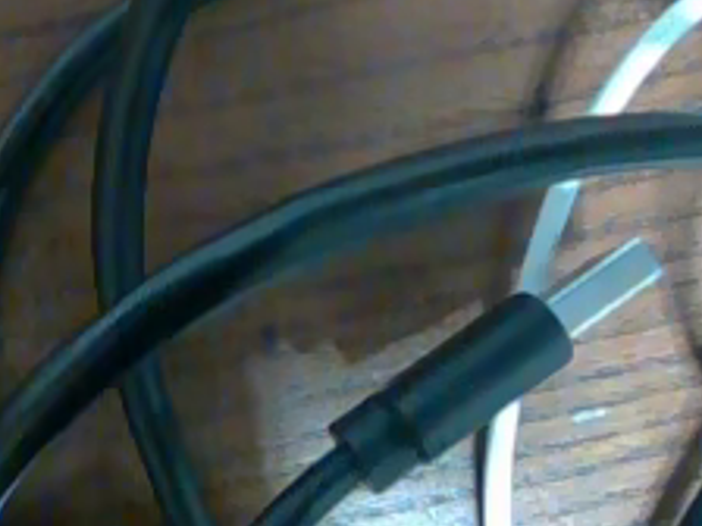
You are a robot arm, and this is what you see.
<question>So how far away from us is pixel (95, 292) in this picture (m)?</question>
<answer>0.101 meters</answer>
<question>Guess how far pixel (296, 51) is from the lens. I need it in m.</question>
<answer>0.106 meters</answer>
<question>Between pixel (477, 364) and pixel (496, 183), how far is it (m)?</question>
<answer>0.018 meters</answer>
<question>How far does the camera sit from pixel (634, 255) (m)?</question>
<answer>0.107 meters</answer>
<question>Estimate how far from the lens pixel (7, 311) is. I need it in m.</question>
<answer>0.101 meters</answer>
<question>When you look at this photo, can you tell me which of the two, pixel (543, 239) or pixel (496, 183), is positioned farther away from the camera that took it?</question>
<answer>Pixel (543, 239)</answer>
